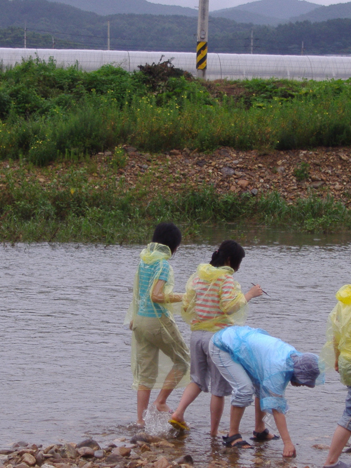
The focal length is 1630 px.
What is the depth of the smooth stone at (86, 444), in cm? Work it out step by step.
Opposite edges: (75, 447), (100, 448)
True size ≈ 16.4 cm
Apparent size = sqrt((100 - 75)^2 + (448 - 447)^2) = 25 px
Depth = focal length * true size / apparent size = 1630 * 16.4 / 25 = 1069.3 cm
